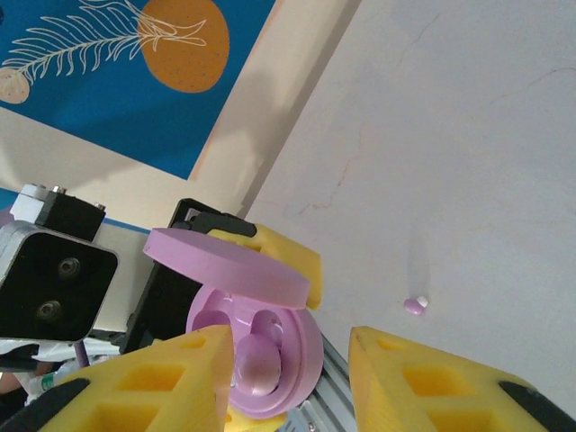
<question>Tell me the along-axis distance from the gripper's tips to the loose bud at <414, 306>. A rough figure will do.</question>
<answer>That'd be 24 cm.</answer>
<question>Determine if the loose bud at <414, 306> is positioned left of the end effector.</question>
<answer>no</answer>
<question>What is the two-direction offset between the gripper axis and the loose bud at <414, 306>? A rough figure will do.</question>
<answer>You'd move 14 cm right and 20 cm down.</answer>
